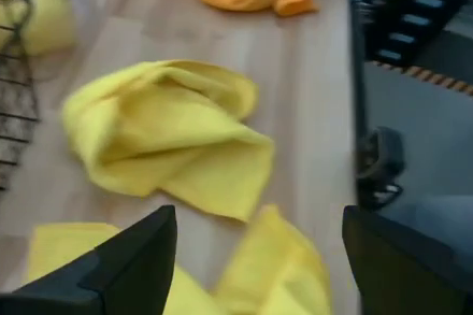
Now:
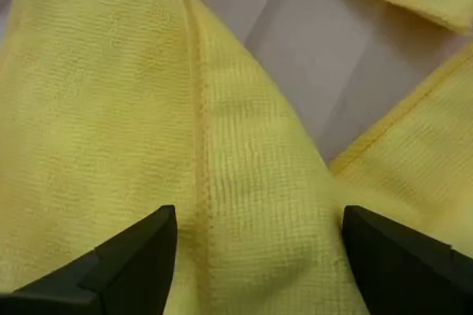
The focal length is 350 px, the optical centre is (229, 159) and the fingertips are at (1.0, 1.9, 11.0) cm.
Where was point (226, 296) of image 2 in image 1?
out of view
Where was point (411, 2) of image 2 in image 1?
[224, 213]
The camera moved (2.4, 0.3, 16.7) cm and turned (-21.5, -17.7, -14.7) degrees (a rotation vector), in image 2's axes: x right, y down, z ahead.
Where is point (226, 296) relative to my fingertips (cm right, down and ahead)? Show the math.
Match in image 1: out of view, so can't triangulate
Estimated depth: about 10.1 cm
Right of the camera = (x - centre x) * depth / focal length = (226 - 229) * 10.1 / 350 = -0.1 cm
Down from the camera = (y - centre y) * depth / focal length = (296 - 159) * 10.1 / 350 = 4.0 cm
From the fingertips = (right, down, depth) - fingertips = (-0.1, 4.0, 10.1) - (1.0, 1.9, 11.0) = (-1.1, 2.1, -0.9) cm
Is that point where the fingertips would close? maybe
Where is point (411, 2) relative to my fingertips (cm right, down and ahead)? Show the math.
Match in image 1: (224, 213)
Lens distortion: small
Corrected for the turn = (224, 213) rotated by (21.5, 17.7, 14.7) degrees = (339, 91)
Disparity in y = 91 - 2 = 89 px
Pixels from centre = 91 - 159 = -68 px
Depth = (focal length * move down - pixels from centre * move ahead) / disparity = (350 * 0.3 - (-68) * 16.7) / 89 = (105 - (-1135.6)) / 89 = 1240.6 / 89 = 13.9 cm
Right of the camera = (x - centre x) * depth / focal length = (411 - 229) * 13.9 / 350 = 7.2 cm
Down from the camera = (y - centre y) * depth / focal length = (2 - 159) * 13.9 / 350 = -6.2 cm
From the fingertips = (right, down, depth) - fingertips = (7.2, -6.2, 13.9) - (1.0, 1.9, 11.0) = (6.2, -8.1, 2.9) cm
Is that point where the fingertips would close? no
